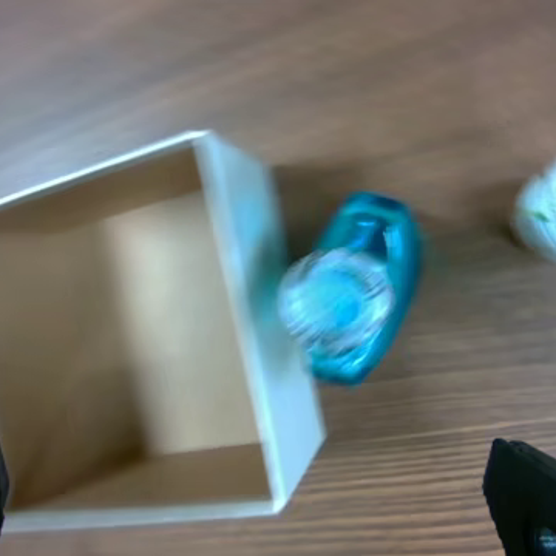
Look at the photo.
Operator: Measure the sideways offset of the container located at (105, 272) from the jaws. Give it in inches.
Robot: left 4.6
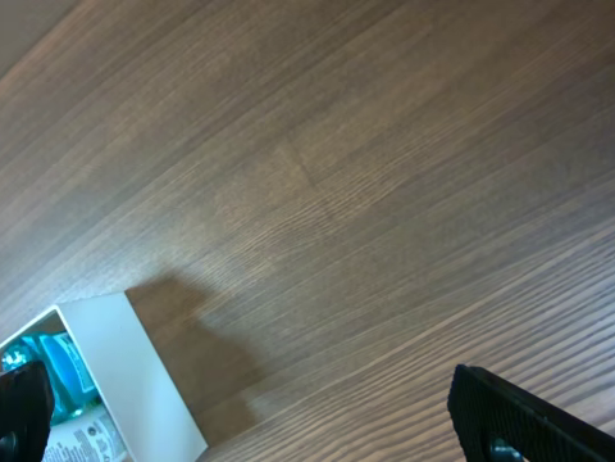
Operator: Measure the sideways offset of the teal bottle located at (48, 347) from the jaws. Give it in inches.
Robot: left 7.1
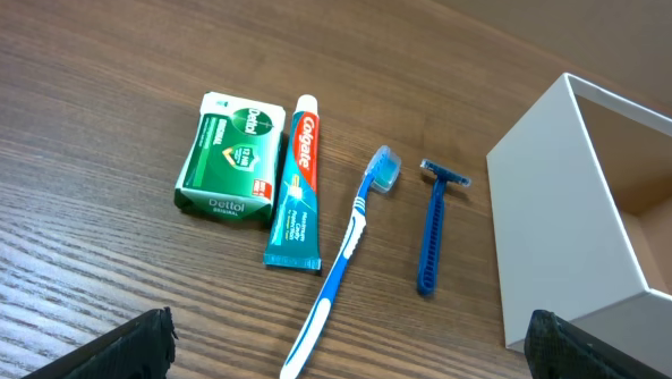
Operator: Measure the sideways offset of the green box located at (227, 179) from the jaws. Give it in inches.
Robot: left 2.9
